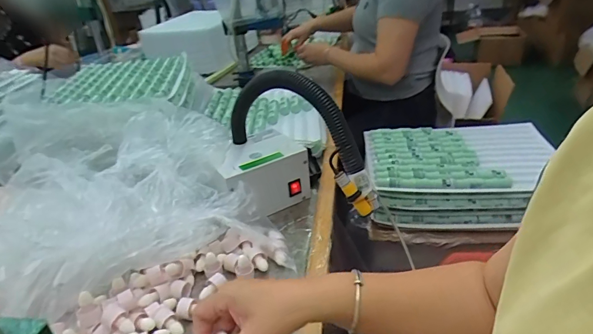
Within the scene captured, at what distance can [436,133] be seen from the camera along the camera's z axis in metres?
1.08

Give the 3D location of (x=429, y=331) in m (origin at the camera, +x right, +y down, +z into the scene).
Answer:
(0.126, 0.157, 0.370)

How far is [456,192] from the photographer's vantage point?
0.87m

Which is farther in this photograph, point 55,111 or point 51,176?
point 55,111

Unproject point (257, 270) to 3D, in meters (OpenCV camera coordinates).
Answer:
(-0.056, 0.152, 0.571)

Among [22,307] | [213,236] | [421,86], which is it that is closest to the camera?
[22,307]

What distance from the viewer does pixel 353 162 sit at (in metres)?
0.54

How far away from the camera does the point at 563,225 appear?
23.9 centimetres

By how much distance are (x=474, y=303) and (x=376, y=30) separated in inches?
36.96

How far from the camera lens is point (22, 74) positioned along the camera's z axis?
1030 mm

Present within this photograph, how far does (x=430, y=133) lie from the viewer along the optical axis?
107.3cm

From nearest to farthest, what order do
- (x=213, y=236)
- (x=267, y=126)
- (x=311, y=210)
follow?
1. (x=213, y=236)
2. (x=311, y=210)
3. (x=267, y=126)

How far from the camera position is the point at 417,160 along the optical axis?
3.163 feet

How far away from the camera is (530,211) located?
0.861 ft

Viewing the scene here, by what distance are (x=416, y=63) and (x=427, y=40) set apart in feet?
0.27

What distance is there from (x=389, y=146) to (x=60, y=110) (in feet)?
2.48

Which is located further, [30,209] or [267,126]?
[267,126]

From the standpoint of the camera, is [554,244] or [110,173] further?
[110,173]

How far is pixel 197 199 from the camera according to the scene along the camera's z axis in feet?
1.98

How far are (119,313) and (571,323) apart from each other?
46.0 centimetres

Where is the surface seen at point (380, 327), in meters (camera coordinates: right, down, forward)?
(0.080, 0.154, 0.373)

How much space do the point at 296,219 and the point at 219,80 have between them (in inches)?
38.97

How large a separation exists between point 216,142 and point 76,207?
238 millimetres
